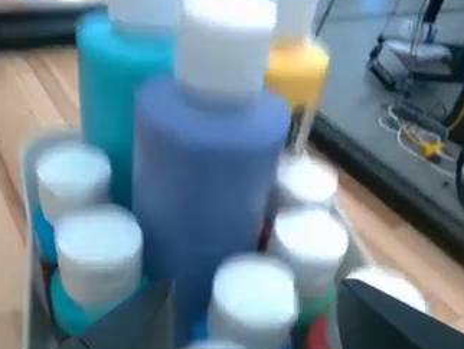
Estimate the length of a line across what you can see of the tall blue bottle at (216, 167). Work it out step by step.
True size ≈ 4.5 cm
Edges: (135, 165), (276, 170)
Apparent size = √((276 - 135)² + (170 - 165)²) = 141 px
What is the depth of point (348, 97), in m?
2.480
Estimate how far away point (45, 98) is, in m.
0.402
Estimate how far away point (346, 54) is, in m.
2.921
